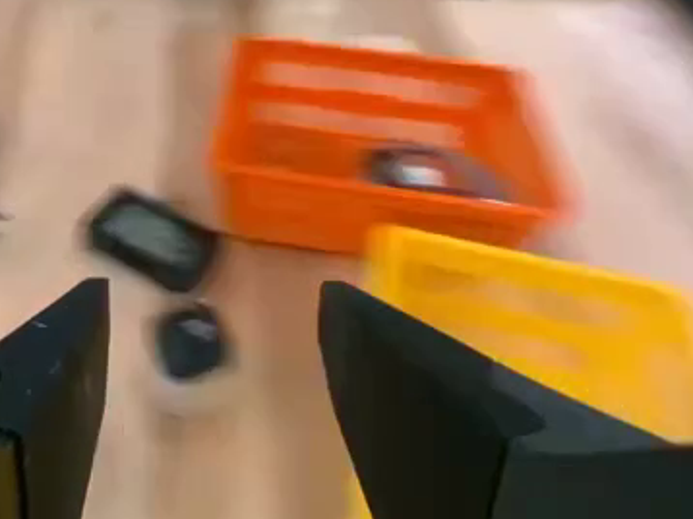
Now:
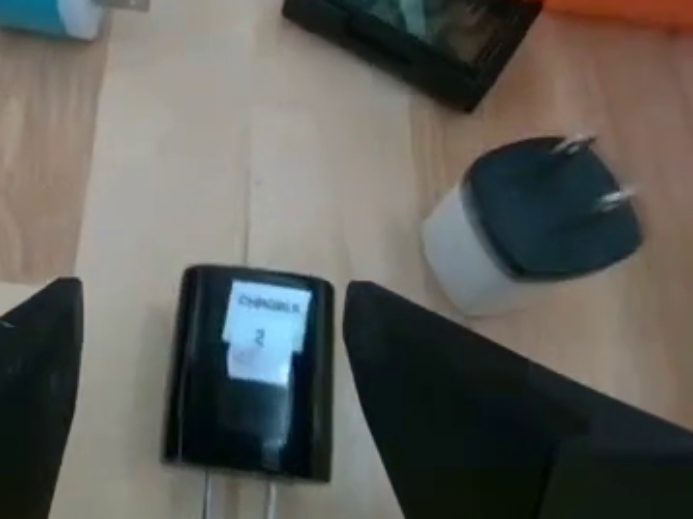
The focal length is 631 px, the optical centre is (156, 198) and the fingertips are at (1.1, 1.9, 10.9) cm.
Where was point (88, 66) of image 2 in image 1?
out of view
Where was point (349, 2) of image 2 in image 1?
[117, 235]
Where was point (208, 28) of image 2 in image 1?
[39, 251]
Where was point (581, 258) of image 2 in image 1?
[201, 367]
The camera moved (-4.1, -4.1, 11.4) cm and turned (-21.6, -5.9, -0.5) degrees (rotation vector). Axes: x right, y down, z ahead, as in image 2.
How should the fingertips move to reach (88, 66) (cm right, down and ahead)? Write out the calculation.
In image 1: out of view, so can't triangulate
Estimated depth ≈ 18.6 cm
Right of the camera = (x - centre x) * depth / focal length = (88 - 156) * 18.6 / 631 = -2.0 cm
Down from the camera = (y - centre y) * depth / focal length = (66 - 198) * 18.6 / 631 = -3.9 cm
Offset = (right, down, depth) - fingertips = (-2.0, -3.9, 18.6) - (1.1, 1.9, 10.9) = (-3.1, -5.8, 7.7) cm
Would the fingertips close on that exact spot? no
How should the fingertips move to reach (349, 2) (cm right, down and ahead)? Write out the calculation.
In image 1: (117, 235)
Lens distortion: small
With the camera's turn undone = (117, 235) rotated by (21.6, 5.9, 0.5) degrees = (183, -10)
Parallax in x = 183 - 349 = -166 px
Pixels from centre = 183 - 156 = 27 px
Depth = (focal length * move right - pixels from centre * move ahead) / parallax = (631 * (-4.1) - 27 * 11.4) / (-166) = (-2587.1 - 307.8) / (-166) = -2894.9 / (-166) = 17.4 cm
Right of the camera = (x - centre x) * depth / focal length = (349 - 156) * 17.4 / 631 = 5.3 cm
Down from the camera = (y - centre y) * depth / focal length = (2 - 198) * 17.4 / 631 = -5.4 cm
Offset = (right, down, depth) - fingertips = (5.3, -5.4, 17.4) - (1.1, 1.9, 10.9) = (4.2, -7.3, 6.5) cm
Would the fingertips close on that exact spot? no
